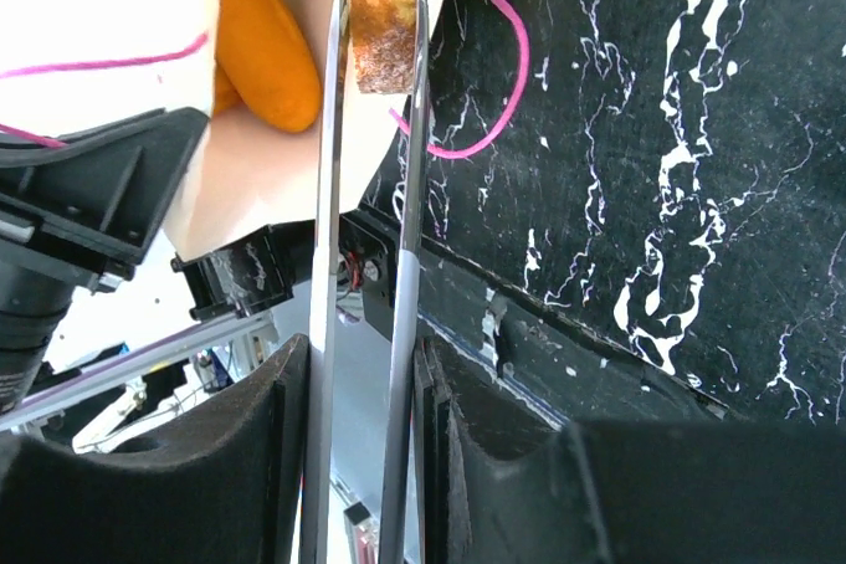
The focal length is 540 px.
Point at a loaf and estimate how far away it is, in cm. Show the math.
Location: (386, 36)
Edge pixels: (350, 37), (414, 37)
Span in pixels = 414 - 350 = 64 px
True span ≈ 2.0 cm
Depth = focal length × true span / span in pixels = 540 × 2.0 / 64 = 16.9 cm
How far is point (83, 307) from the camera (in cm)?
48.9
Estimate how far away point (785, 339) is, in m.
0.22
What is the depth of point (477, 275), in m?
0.38
